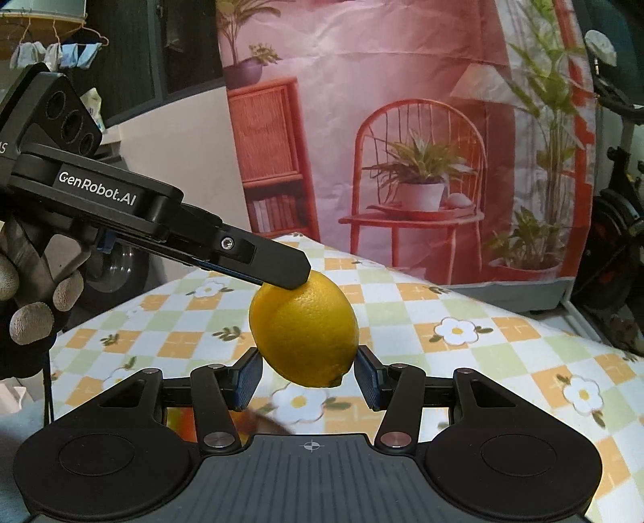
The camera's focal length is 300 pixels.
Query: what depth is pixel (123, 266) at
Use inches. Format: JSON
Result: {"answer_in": 45.6}
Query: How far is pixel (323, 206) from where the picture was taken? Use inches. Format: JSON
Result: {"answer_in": 34.1}
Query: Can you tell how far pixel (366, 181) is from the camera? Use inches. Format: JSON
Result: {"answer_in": 32.3}
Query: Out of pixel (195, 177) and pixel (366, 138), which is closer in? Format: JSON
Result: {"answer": "pixel (366, 138)"}
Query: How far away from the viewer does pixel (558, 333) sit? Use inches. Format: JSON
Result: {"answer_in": 11.2}
